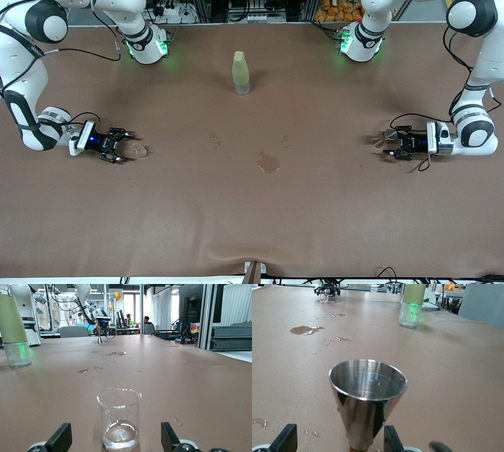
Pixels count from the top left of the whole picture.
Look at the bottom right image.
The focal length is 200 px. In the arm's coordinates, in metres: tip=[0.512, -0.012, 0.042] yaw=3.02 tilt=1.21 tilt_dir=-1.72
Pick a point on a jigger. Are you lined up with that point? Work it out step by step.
Jigger: pixel (367, 393)
Spot straight below the gripper: (340, 438)
Offset right in the image ~ 0.018 m
Offset up in the image ~ -0.006 m (as if seen from straight overhead; perspective puts the point's pixel above the landing spot)
Image right, in the arm's axes = (cos(yaw), sin(yaw)) = (cos(3.02), sin(3.02)) = (-0.993, 0.121)
Image up, in the arm's axes = (-sin(yaw), cos(yaw)) = (-0.121, -0.993)
Move = offset right * image right + offset up * image up = 0.018 * (-0.993, 0.121) + (-0.006) * (-0.121, -0.993) = (-0.017, 0.008) m
Goal = tip + move = (0.512, -0.012) + (-0.017, 0.008) = (0.495, -0.004) m
Distance to move = sqrt((-0.017)**2 + 0.008**2) = 0.019 m
Lined up (within 0.02 m)? 0.019 < 0.02, so yes
